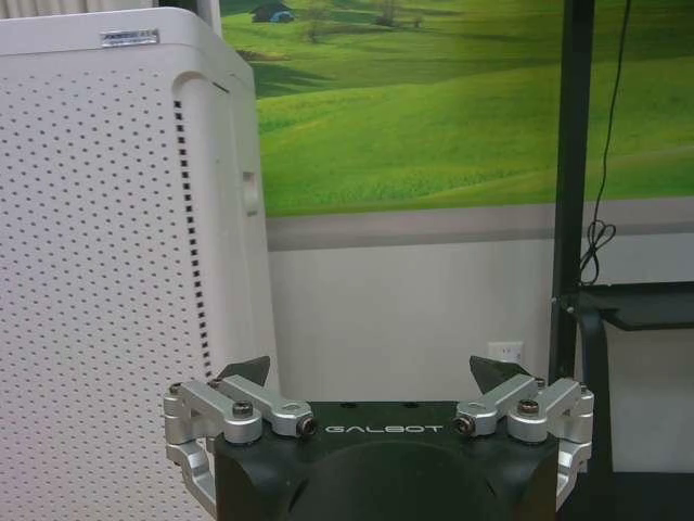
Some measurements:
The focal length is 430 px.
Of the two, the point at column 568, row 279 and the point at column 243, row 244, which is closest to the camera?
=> point at column 243, row 244
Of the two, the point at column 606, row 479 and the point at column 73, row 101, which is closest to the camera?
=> point at column 73, row 101
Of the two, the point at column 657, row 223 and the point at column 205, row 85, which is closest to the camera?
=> point at column 205, row 85
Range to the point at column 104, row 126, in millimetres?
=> 515
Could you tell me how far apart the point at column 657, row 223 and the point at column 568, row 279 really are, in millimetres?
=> 308
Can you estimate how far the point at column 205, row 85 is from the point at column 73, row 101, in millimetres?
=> 157
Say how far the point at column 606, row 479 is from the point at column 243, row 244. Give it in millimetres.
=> 781
